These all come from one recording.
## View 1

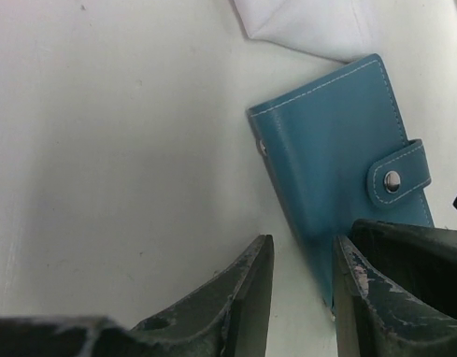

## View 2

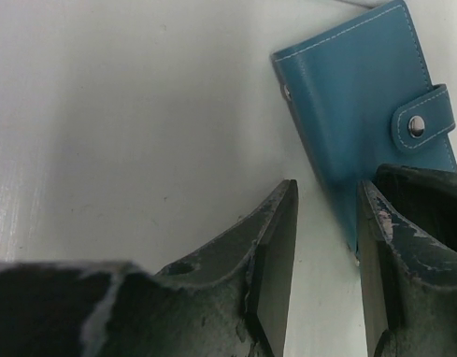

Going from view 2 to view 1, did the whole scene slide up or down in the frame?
down
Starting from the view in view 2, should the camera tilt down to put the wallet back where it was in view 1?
no
